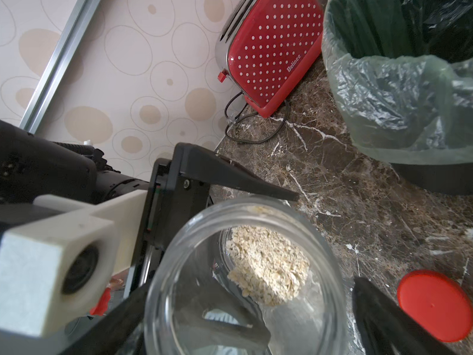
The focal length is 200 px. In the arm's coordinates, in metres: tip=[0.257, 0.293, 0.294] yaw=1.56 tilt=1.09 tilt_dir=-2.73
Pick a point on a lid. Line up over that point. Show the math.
Lid: at (434, 301)
Spot straight below the gripper: (375, 289)
Gap right in the image ≈ 0.065 m
Gap up in the image ≈ -0.010 m
Image right, in the arm's axes = (cos(yaw), sin(yaw)) = (cos(1.56), sin(1.56)) = (0.011, 1.000)
Image up, in the arm's axes = (-sin(yaw), cos(yaw)) = (-1.000, 0.011)
Move = gap right * image right + gap up * image up = 0.065 * (0.011, 1.000) + (-0.010) * (-1.000, 0.011) = (0.011, 0.065) m
New position = tip + move = (0.257, 0.293) + (0.011, 0.065) = (0.268, 0.358) m
Distance to move = sqrt(0.011^2 + 0.065^2) = 0.066 m
Lined up before moving (within 0.02 m)? 0.066 >= 0.02, so no
